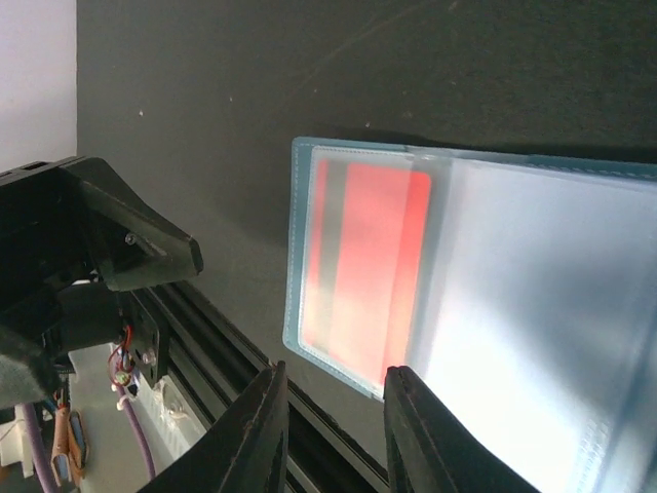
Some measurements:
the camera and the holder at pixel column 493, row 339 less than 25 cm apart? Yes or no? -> yes
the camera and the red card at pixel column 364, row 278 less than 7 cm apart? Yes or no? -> no
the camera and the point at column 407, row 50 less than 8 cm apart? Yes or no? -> no
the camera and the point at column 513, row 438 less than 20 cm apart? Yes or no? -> yes
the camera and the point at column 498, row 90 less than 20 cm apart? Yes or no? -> yes
